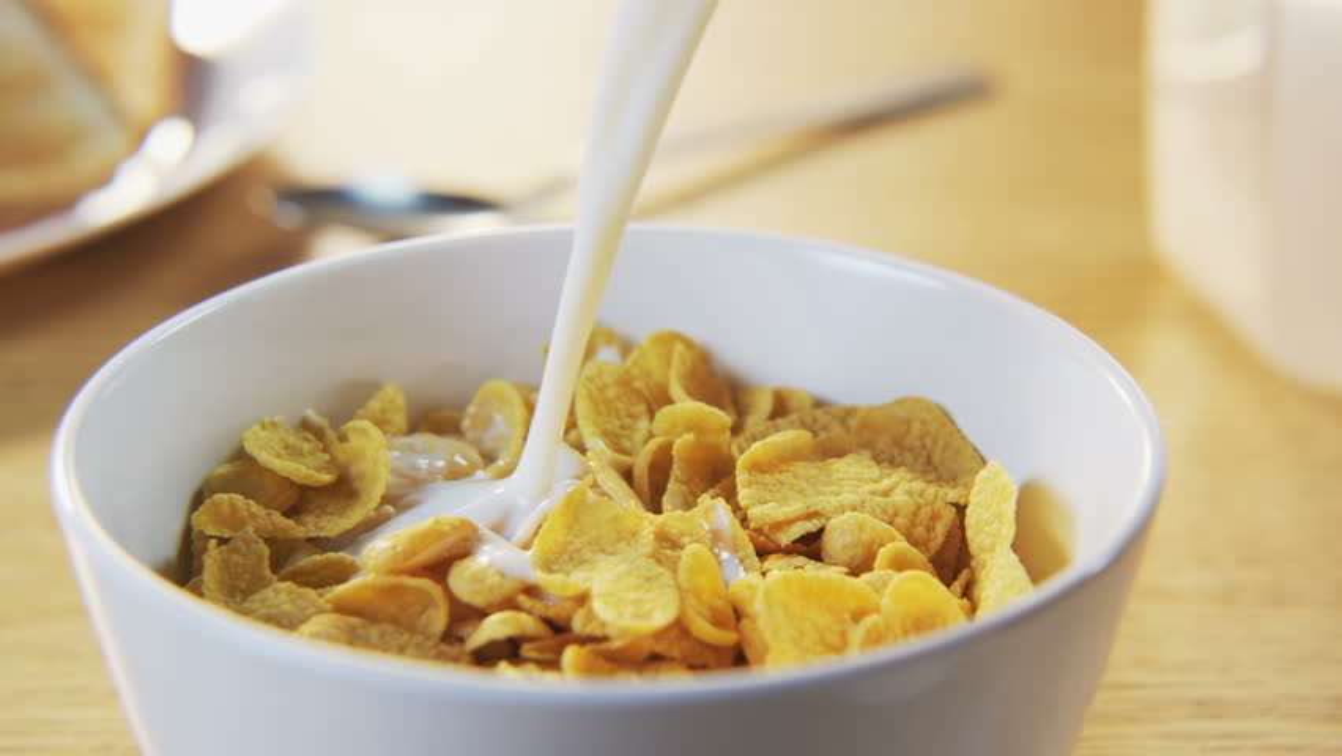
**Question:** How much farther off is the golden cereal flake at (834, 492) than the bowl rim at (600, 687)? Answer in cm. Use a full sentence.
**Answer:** From the camera, the golden cereal flake at (834, 492) is more distant than the bowl rim at (600, 687) by 8.1 cm.

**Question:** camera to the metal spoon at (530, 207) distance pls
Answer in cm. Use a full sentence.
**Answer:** The distance from the camera to the metal spoon at (530, 207) is 49.8 cm.

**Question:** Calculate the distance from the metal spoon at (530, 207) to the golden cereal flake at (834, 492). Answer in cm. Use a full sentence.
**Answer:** The vector from the metal spoon at (530, 207) to the golden cereal flake at (834, 492) has a length of 22.0 cm.

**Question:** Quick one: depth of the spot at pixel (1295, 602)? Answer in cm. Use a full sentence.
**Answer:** The camera is separated from the spot at pixel (1295, 602) by 33.3 cm.

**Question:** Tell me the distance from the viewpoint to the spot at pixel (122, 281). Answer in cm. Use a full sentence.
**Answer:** In camera coordinates, the spot at pixel (122, 281) has a depth of 46.3 cm.

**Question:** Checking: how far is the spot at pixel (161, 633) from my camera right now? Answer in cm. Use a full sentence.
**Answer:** In camera coordinates, the spot at pixel (161, 633) has a depth of 22.8 cm.

